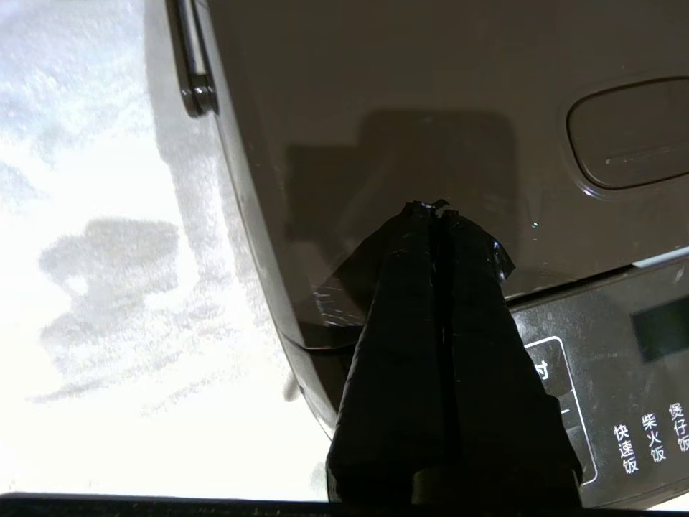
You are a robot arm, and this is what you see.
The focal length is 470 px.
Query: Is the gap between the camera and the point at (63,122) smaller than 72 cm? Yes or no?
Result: Yes
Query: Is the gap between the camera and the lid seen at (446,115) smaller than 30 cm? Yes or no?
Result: Yes
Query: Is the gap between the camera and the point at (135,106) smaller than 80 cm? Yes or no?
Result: Yes
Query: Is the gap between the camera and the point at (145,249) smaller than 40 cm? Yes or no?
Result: Yes
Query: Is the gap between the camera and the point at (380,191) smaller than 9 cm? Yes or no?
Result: No
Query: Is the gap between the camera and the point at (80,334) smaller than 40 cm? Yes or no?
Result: Yes
